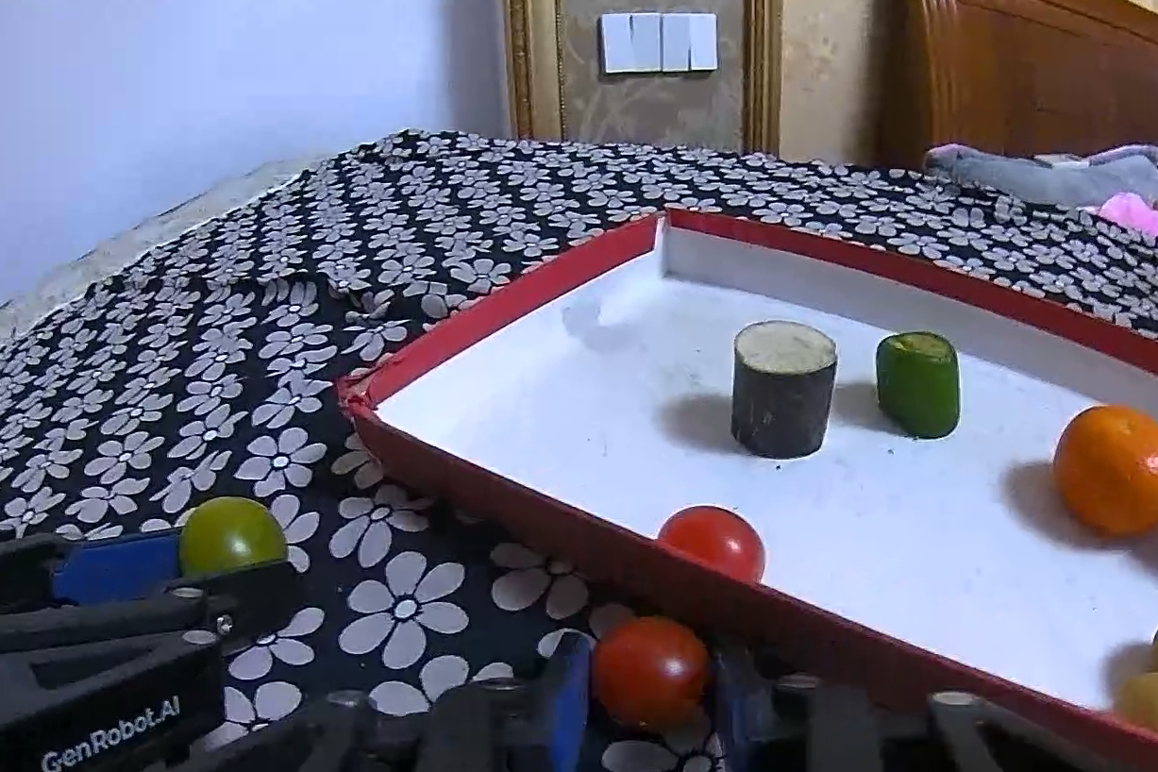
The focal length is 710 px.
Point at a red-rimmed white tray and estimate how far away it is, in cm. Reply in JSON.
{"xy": [562, 410], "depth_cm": 25.2}
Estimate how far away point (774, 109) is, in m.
0.97
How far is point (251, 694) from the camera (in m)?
0.15
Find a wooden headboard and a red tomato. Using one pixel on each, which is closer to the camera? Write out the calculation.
Wooden headboard: pixel (1014, 56), depth: about 96.0 cm
Red tomato: pixel (714, 537), depth: about 17.0 cm
Depths: 17.0 < 96.0
Answer: red tomato
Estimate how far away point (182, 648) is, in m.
0.10
